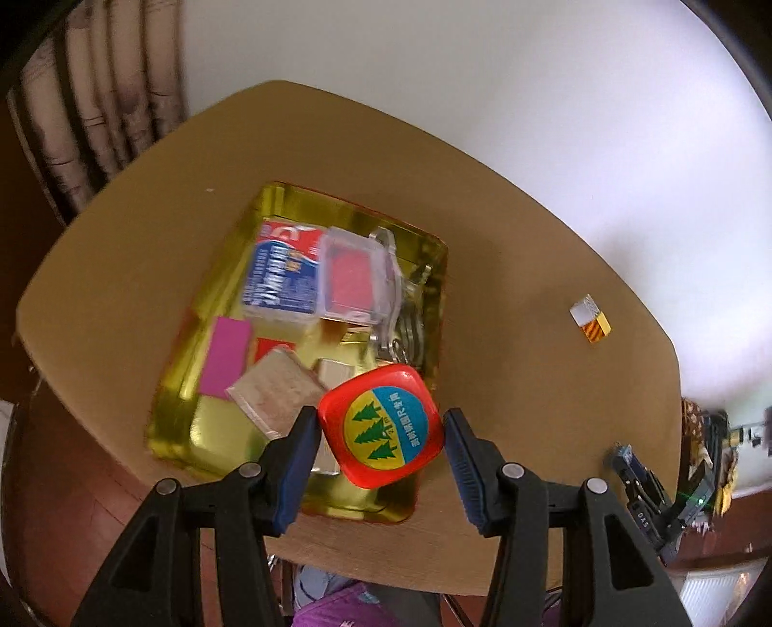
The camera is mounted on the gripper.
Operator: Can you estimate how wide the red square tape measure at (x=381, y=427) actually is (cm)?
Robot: About 4.5 centimeters.
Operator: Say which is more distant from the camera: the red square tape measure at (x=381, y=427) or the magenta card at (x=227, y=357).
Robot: The magenta card.
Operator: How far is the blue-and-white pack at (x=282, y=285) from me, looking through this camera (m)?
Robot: About 0.211 meters.
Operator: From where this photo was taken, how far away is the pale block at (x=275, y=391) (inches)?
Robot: About 6.1 inches.
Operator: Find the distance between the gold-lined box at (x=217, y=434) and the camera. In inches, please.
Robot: About 7.6 inches.
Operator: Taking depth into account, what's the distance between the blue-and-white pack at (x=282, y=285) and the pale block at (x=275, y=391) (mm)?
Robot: About 90 millimeters.
